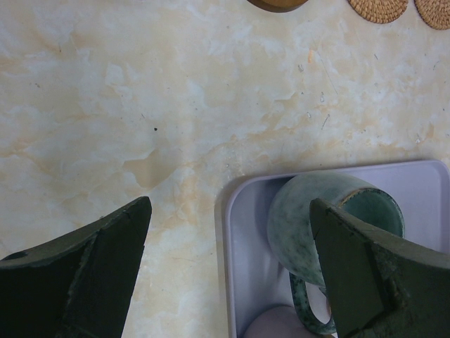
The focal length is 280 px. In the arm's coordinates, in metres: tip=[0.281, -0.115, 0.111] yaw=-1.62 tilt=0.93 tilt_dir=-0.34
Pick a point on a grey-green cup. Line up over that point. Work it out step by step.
Grey-green cup: at (290, 234)
Where the gripper would land: (191, 192)
Offset right in the image ≈ 0.064 m
Offset up in the image ≈ -0.030 m
Image right, in the arm's axes = (cos(yaw), sin(yaw)) = (cos(-1.62), sin(-1.62)) = (-0.049, -0.999)
Image up, in the arm's axes = (-sin(yaw), cos(yaw)) = (0.999, -0.049)
Move = offset right × image right + offset up × image up = 0.064 × (-0.049, -0.999) + (-0.030) × (0.999, -0.049) = (-0.033, -0.062) m
Goal = tip + move = (0.281, -0.115) + (-0.033, -0.062) = (0.248, -0.177) m
Distance to move = √((-0.033)² + (-0.062)²) = 0.070 m
Lined up to begin with (within 0.02 m)? 0.070 ≥ 0.02, so no
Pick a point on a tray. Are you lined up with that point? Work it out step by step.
Tray: at (418, 184)
Where the gripper would land: (191, 192)
Offset right in the image ≈ 0.288 m
Offset up in the image ≈ 0.000 m
Image right, in the arm's axes = (cos(yaw), sin(yaw)) = (cos(-1.62), sin(-1.62)) = (-0.049, -0.999)
Image up, in the arm's axes = (-sin(yaw), cos(yaw)) = (0.999, -0.049)
Move = offset right × image right + offset up × image up = 0.288 × (-0.049, -0.999) + 0.000 × (0.999, -0.049) = (-0.014, -0.288) m
Goal = tip + move = (0.281, -0.115) + (-0.014, -0.288) = (0.267, -0.403) m
Distance to move = √((-0.014)² + (-0.288)²) = 0.288 m
Lined up (within 0.02 m)? 0.288 ≥ 0.02, so no
